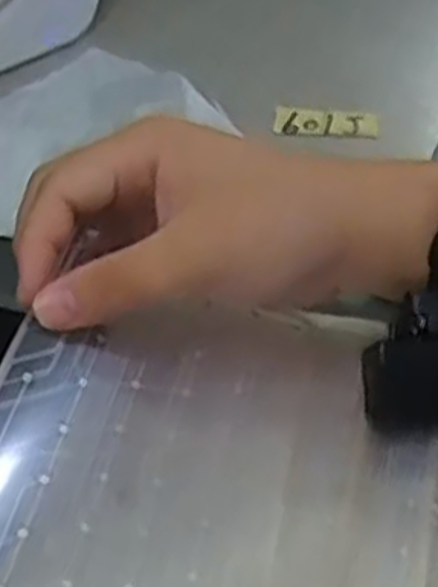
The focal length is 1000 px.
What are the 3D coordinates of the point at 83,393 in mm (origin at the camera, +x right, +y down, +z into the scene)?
(-47, 34, 356)

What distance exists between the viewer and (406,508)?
0.348m

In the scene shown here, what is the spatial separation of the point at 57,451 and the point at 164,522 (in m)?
0.042

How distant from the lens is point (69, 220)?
0.357m

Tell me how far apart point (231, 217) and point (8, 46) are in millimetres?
282

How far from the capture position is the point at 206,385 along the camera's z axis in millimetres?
378

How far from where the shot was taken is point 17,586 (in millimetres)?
316

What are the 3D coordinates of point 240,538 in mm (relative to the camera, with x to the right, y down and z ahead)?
(7, 81, 343)

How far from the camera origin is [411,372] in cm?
35.6

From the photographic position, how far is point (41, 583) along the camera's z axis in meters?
0.319

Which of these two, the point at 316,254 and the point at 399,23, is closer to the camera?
the point at 316,254

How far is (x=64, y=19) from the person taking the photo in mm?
584

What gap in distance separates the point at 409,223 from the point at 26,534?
0.165 meters

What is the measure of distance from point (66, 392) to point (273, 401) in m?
0.079

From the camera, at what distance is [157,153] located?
1.163 feet

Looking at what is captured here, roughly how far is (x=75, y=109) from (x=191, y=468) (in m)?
0.251

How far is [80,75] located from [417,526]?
0.340 m

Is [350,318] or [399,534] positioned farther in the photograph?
[350,318]

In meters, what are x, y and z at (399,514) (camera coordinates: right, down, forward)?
(0.061, 0.074, 0.347)

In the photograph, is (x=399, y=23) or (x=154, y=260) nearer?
(x=154, y=260)

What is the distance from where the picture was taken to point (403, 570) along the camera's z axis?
0.334 m

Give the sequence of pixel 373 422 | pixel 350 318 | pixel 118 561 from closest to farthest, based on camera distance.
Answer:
pixel 118 561, pixel 373 422, pixel 350 318

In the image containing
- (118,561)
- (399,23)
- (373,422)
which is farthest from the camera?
(399,23)
